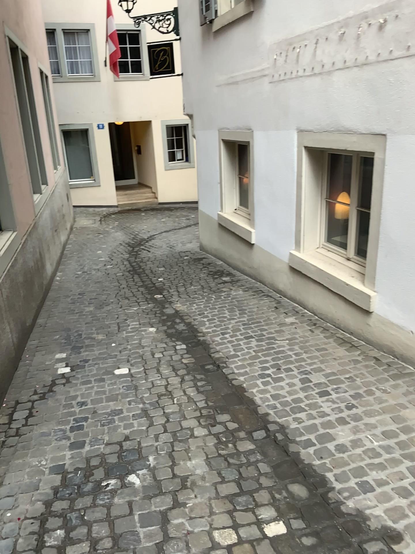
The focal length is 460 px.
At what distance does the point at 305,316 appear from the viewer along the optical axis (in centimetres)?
444

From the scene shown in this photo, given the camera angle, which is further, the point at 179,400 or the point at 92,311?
the point at 92,311

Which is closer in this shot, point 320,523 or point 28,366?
point 320,523

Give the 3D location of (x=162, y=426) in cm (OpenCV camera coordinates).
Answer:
(-27, 93, 278)

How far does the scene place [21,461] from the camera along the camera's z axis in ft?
8.23

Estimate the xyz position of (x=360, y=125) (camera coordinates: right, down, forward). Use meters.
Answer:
(1.16, -1.09, 3.47)

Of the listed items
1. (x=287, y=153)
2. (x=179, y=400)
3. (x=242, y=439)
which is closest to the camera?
(x=242, y=439)

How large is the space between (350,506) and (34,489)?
58.9 inches

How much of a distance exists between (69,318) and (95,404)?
183 centimetres

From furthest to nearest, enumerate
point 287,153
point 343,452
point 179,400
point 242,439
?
point 287,153 > point 179,400 > point 242,439 > point 343,452

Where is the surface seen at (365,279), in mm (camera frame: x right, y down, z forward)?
(1323, 69, 3852)

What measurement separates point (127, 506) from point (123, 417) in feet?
2.68

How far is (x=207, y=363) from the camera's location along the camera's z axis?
3.61m

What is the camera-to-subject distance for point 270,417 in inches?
110

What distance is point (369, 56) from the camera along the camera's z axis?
3266 millimetres

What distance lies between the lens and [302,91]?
4.25 meters

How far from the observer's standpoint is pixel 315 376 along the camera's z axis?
128 inches

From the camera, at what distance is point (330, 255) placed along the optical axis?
4426 millimetres

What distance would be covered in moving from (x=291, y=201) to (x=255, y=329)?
4.60 feet

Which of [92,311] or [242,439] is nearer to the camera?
[242,439]

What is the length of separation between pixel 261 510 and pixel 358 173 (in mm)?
2844

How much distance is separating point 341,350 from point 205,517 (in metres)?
1.94

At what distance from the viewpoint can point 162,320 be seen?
15.1ft
